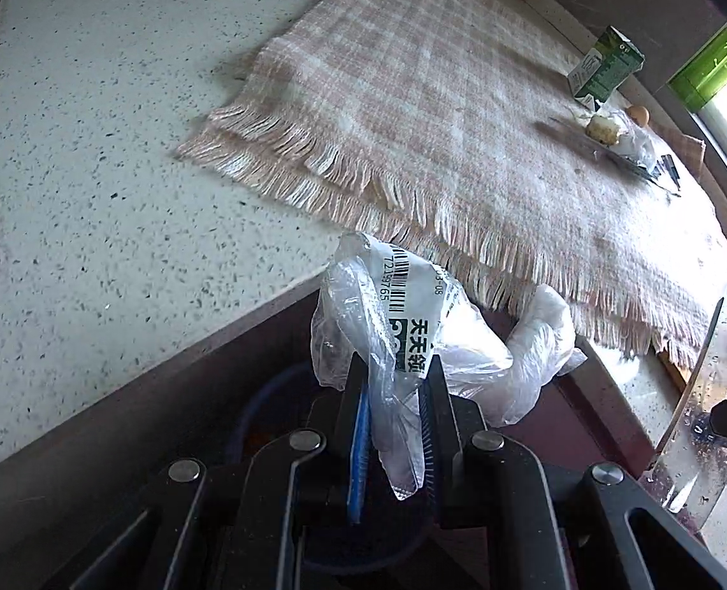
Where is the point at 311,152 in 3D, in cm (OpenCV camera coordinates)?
(-3.0, -8.0, 21.1)

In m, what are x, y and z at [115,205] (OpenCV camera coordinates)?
(-0.125, -0.042, 0.164)

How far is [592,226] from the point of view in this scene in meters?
0.27

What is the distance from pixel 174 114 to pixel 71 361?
0.15m

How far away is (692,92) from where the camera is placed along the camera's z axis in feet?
1.52

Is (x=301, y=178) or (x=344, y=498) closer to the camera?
(x=344, y=498)

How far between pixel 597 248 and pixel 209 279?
267mm

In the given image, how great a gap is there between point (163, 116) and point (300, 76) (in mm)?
88

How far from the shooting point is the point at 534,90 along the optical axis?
0.35 m

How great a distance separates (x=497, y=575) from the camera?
0.05 metres

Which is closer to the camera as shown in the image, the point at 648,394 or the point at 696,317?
the point at 648,394

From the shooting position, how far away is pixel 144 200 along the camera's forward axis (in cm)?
17.1

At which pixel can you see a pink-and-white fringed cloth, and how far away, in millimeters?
(455, 118), 269 millimeters

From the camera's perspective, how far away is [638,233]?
0.29m

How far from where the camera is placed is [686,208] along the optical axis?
383mm

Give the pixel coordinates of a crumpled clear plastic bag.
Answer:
[410,328]

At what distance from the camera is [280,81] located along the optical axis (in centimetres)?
21.3

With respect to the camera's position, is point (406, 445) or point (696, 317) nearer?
point (406, 445)

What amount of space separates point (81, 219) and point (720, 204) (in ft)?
2.86
